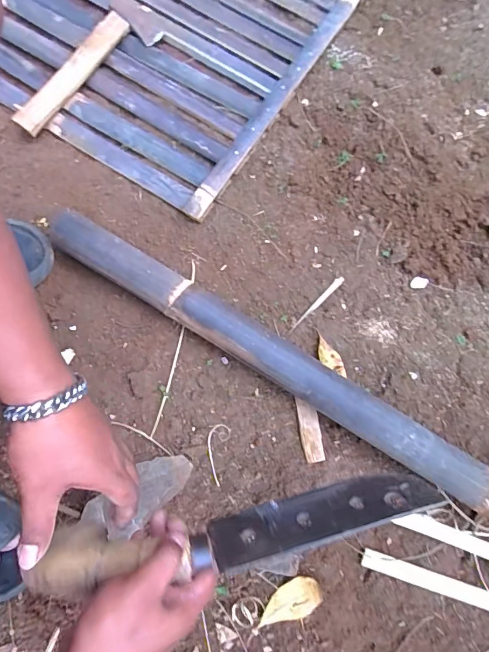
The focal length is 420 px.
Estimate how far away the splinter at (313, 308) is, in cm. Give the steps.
Endpoints: (343, 277), (288, 332)
Actual size ≈ 10.9 cm
Size in pixels = sqrt((343 - 288)^2 + (332 - 277)^2) = 78 px
Distance from the camera = focal length * actual size / size in pixels = 420 * 10.9 / 78 = 58.7 cm
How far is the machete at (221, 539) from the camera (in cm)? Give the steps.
Endpoints: (33, 567), (443, 503)
Actual size ≈ 37.4 cm
Size in pixels = sqrt((443 - 33)^2 + (567 - 503)^2) = 415 px
Distance from the camera = focal length * actual size / size in pixels = 420 * 37.4 / 415 = 37.9 cm
